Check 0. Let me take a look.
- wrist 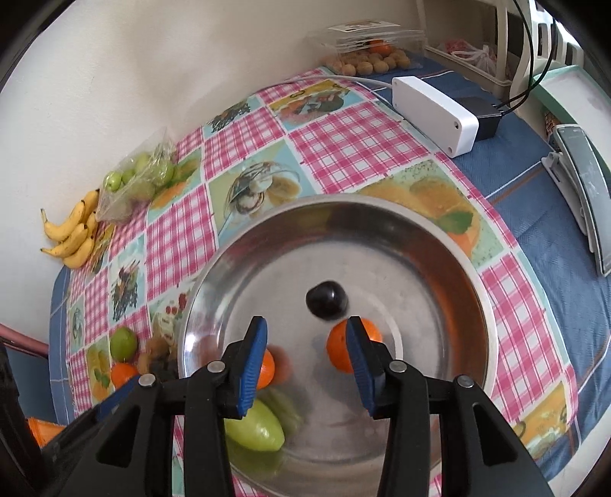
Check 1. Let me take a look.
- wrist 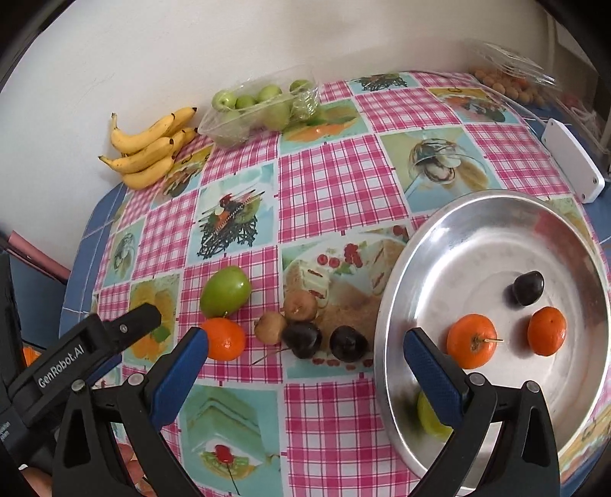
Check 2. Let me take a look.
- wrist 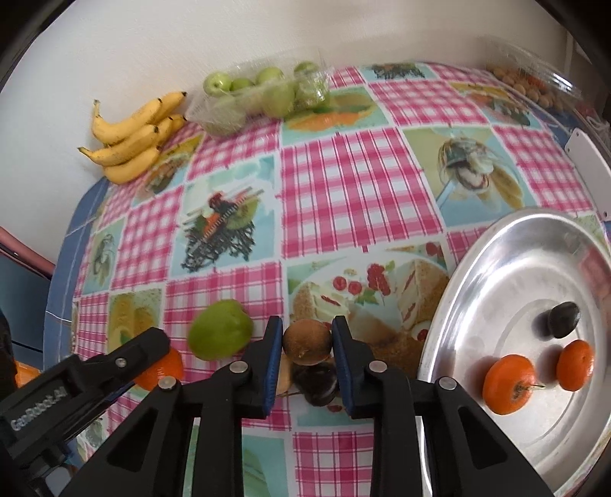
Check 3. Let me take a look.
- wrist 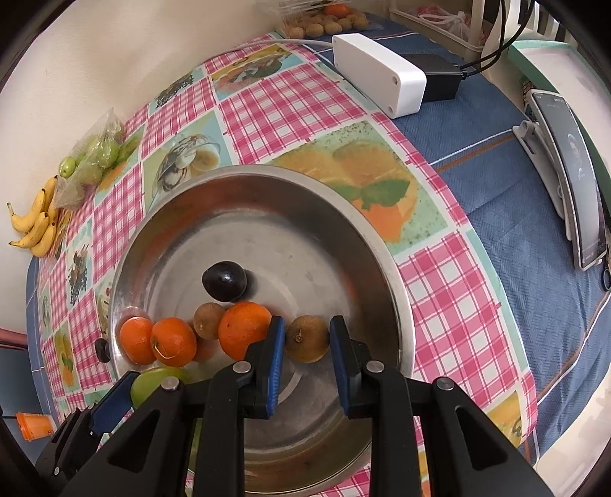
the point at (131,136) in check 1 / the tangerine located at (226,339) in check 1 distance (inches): 18
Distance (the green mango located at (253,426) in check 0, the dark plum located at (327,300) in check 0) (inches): 4
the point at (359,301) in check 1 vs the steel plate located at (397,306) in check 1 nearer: steel plate located at (397,306) in check 1
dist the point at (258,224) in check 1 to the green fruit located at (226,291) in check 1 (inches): 3
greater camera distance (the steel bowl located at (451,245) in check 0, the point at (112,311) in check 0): point at (112,311) in check 0
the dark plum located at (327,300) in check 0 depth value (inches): 6
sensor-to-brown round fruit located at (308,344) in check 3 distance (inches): 5
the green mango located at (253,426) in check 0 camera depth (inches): 5
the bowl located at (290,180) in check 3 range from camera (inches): 5
